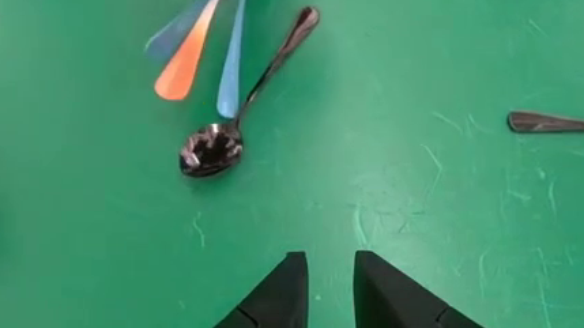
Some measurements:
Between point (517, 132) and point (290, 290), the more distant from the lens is point (517, 132).
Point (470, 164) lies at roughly 13 inches from the camera.
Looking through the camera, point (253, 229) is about 12 inches away.
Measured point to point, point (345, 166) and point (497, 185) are 4 inches apart.
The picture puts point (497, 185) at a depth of 13 inches.
